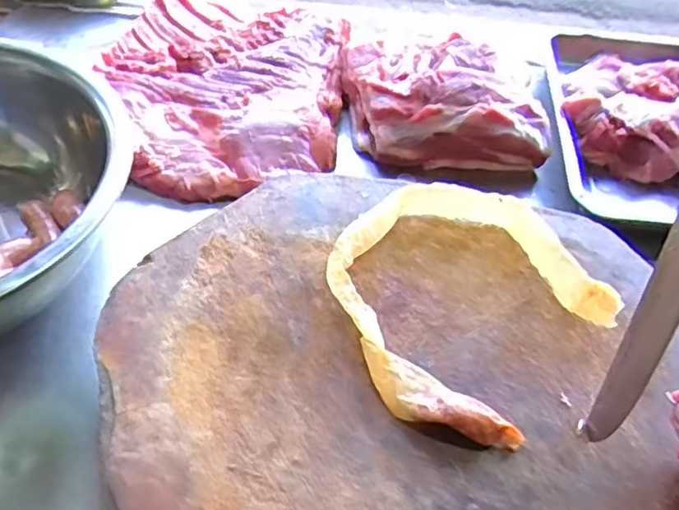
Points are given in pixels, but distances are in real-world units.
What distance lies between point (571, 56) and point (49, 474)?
0.828 metres

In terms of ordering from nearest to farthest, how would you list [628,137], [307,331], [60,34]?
1. [307,331]
2. [628,137]
3. [60,34]

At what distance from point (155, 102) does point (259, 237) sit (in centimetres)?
28.6

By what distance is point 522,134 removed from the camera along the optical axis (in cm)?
71.9

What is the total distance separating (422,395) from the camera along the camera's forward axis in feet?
1.371

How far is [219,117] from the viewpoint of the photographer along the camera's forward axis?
27.91 inches

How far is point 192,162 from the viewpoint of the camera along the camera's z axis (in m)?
0.681

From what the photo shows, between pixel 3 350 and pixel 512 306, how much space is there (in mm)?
441

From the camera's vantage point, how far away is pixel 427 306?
48.5 centimetres

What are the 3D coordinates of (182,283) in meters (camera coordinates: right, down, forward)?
(-0.125, 0.022, 0.482)

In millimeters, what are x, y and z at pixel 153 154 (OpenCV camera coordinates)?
(-207, -112, 676)

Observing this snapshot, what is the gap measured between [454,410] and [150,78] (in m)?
0.553

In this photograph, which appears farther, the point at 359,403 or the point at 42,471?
the point at 42,471

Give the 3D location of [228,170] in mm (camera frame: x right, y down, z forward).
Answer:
(-124, -94, 678)

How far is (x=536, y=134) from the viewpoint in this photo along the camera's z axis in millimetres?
712

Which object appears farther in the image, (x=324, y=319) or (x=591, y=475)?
(x=324, y=319)

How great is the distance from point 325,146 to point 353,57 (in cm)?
14.7

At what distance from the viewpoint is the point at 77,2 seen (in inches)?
36.54

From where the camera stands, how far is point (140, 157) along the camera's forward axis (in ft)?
2.217

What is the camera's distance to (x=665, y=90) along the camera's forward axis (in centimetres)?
83.2

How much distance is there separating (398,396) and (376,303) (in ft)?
0.280

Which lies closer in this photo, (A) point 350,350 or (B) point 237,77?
(A) point 350,350

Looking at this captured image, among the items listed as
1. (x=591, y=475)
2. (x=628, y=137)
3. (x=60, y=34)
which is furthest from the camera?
(x=60, y=34)
